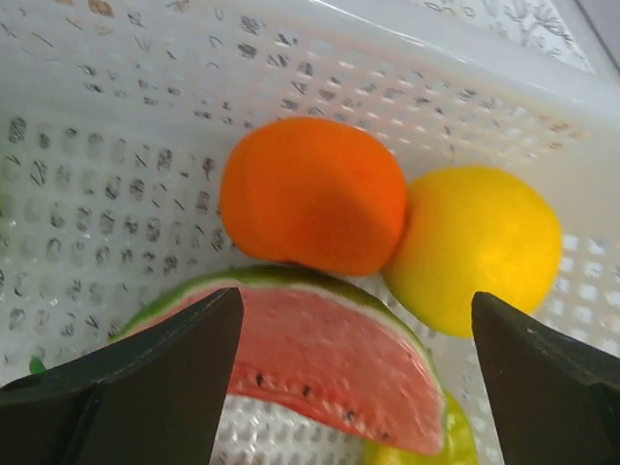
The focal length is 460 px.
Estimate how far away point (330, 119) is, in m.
0.188
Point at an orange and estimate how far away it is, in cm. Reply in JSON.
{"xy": [315, 191], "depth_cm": 16.1}
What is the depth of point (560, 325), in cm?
21.1
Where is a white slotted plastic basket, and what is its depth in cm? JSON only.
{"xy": [136, 68], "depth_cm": 16.7}
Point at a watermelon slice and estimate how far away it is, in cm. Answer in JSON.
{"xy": [325, 353], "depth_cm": 19.0}
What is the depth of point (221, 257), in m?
0.220
